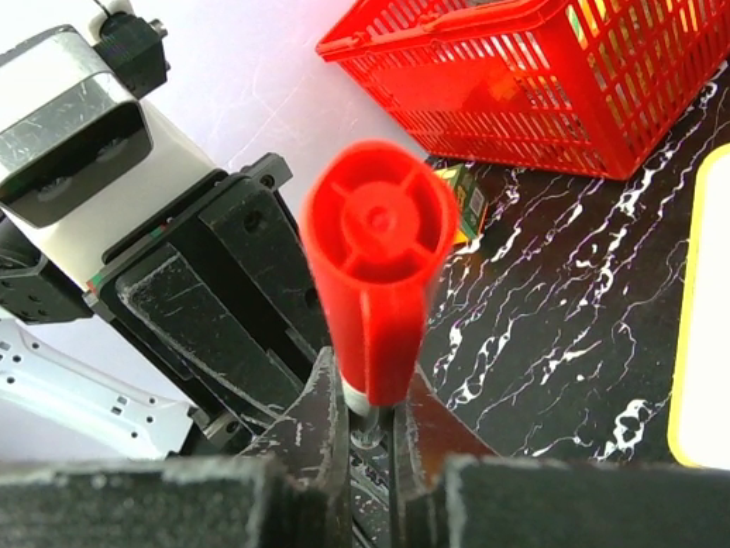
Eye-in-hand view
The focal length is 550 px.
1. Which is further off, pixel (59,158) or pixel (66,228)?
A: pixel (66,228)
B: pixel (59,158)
A
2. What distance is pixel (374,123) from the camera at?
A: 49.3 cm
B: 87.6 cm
B
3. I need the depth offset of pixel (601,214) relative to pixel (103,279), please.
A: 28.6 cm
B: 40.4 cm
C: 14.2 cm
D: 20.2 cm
B
